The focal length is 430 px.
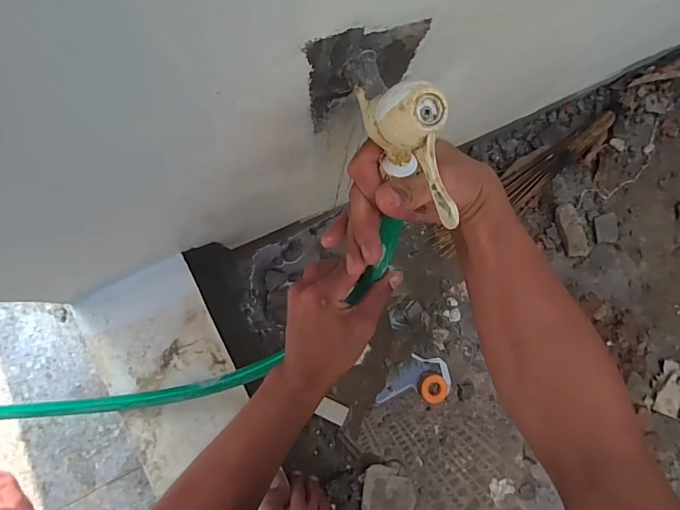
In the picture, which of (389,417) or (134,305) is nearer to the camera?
(134,305)

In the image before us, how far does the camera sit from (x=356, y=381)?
813 mm

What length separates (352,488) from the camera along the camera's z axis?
776mm

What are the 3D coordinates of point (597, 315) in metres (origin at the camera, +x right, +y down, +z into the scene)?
(0.514, 0.120, 0.830)

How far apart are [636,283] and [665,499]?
67.1 centimetres

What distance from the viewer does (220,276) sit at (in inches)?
30.10

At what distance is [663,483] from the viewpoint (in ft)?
0.956

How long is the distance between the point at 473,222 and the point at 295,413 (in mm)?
227

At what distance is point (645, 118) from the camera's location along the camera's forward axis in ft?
2.852

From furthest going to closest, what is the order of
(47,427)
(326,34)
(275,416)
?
(47,427)
(275,416)
(326,34)

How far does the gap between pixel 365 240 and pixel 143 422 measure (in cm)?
42.8

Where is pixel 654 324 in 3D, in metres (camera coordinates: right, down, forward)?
(0.649, 0.143, 0.853)

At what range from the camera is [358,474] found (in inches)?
30.84

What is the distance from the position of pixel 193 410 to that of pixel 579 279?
2.374ft

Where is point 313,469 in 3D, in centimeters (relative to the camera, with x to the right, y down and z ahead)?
(-4.4, 37.6, 77.1)

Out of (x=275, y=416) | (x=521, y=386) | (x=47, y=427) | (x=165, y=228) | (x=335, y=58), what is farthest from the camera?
(x=47, y=427)

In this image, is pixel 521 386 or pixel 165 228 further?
pixel 165 228

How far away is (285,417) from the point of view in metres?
0.385

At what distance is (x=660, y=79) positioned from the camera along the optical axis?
33.72 inches

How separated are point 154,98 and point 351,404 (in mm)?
594

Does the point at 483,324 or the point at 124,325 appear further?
the point at 124,325

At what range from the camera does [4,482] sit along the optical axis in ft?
2.554

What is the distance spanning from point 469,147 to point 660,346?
56.8 centimetres
